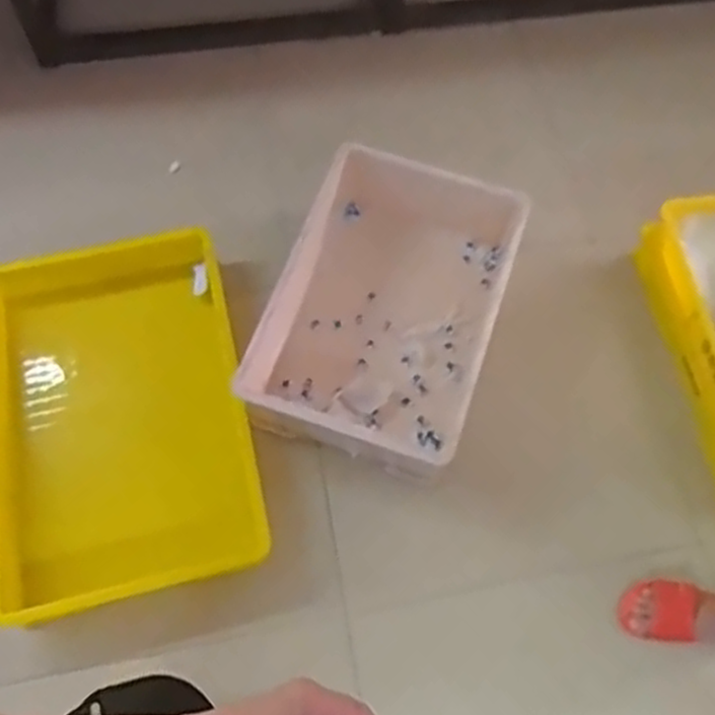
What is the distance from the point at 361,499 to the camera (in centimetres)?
135.0

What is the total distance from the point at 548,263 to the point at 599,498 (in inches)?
17.65

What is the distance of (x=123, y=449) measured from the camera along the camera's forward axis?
53.35 inches

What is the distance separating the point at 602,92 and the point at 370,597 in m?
1.22

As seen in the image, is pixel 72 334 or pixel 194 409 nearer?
pixel 194 409

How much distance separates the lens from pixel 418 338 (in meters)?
1.46

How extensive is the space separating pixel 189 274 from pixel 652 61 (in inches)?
45.19

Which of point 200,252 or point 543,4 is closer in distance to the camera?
point 200,252

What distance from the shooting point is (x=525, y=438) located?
136.8cm

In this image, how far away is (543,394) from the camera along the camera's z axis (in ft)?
4.58

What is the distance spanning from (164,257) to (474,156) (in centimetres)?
78.4

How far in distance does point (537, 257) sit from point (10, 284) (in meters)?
0.98

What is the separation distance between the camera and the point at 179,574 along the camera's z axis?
4.059ft

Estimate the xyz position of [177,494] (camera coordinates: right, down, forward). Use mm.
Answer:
(-284, 216, 1273)

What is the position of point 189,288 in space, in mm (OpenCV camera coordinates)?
(-313, -129, 1474)

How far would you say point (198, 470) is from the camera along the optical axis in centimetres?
126.4

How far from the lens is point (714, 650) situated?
123.7 cm

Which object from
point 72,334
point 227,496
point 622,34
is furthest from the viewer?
point 622,34

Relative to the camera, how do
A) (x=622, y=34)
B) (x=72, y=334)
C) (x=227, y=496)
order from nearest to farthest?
(x=227, y=496) → (x=72, y=334) → (x=622, y=34)

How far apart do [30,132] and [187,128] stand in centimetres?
32.7

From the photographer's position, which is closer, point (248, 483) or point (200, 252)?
point (248, 483)

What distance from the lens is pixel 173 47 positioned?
1776mm

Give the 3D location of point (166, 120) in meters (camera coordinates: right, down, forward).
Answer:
(-0.427, -0.532, 1.751)
